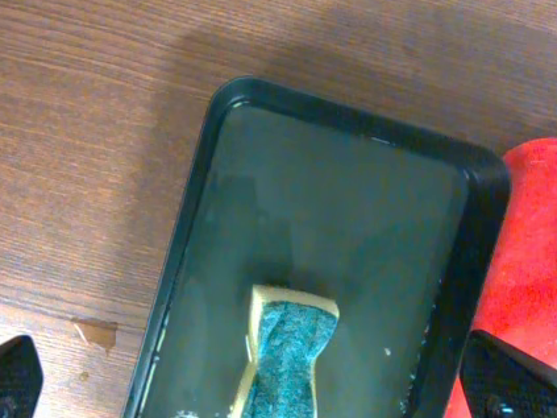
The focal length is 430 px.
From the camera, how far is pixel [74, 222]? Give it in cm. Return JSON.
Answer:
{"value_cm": 28.2}
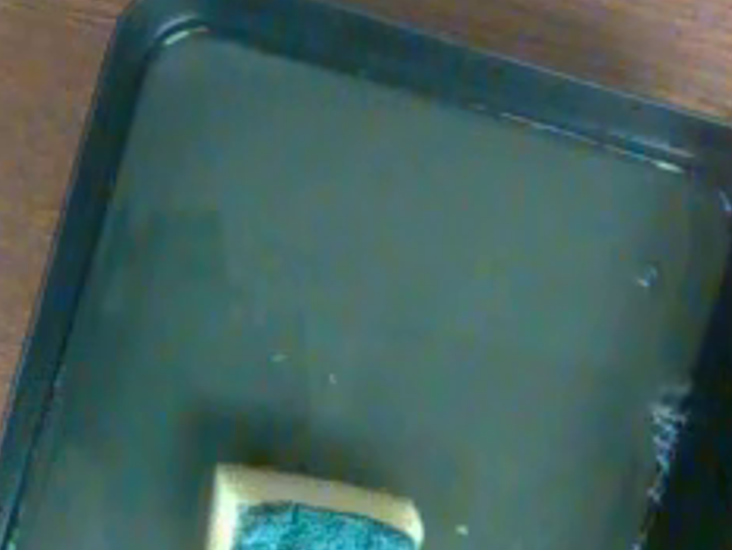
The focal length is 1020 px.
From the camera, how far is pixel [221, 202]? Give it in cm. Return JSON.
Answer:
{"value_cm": 28.5}
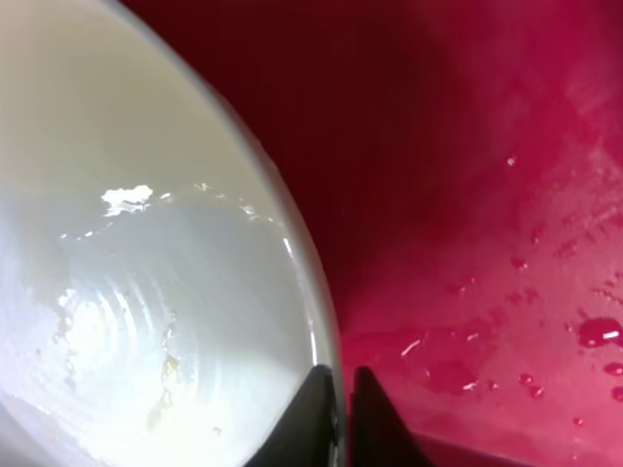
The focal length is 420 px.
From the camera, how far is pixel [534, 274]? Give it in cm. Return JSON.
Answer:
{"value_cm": 8.3}
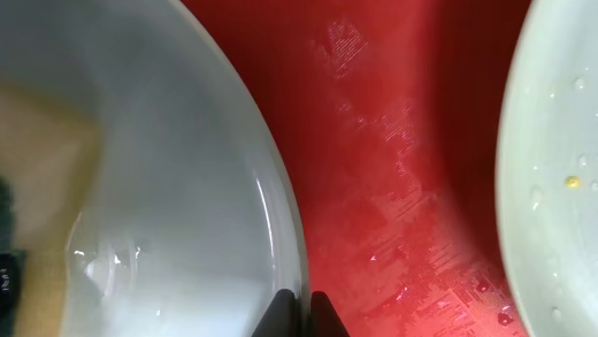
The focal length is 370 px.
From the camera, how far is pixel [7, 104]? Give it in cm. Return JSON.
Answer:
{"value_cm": 10.4}
